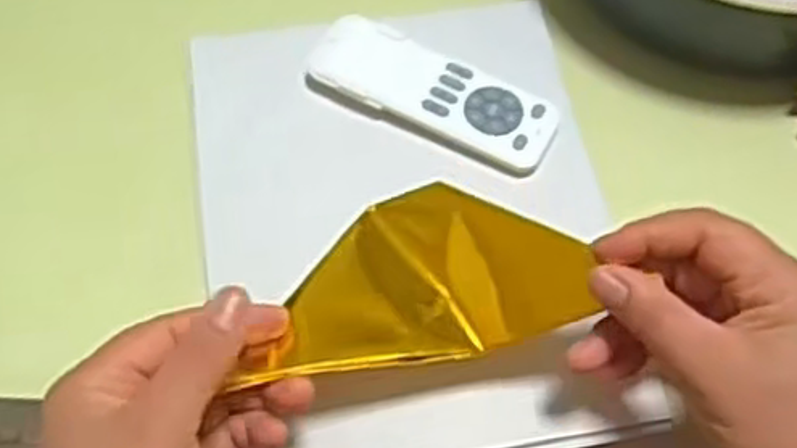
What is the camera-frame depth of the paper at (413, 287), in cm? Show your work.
Edge pixels: (241, 356), (601, 308)
True span across the view ≈ 15.3 cm
Span in the image = √((601 − 241)² + (356 − 308)²) = 363 px
Focal length ≈ 1080 px
Depth = focal length × true span / span in the image = 1080 × 15.3 / 363 = 45.5 cm
